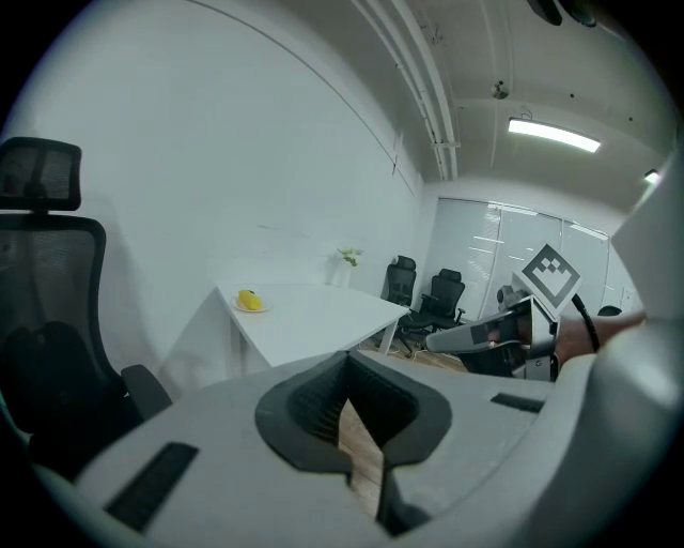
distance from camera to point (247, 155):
60.9 cm.
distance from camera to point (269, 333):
42.8 cm.
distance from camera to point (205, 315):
63.8 cm.
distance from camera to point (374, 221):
160.1 cm.
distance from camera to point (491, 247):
210.6 cm.
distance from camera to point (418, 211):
268.7 cm.
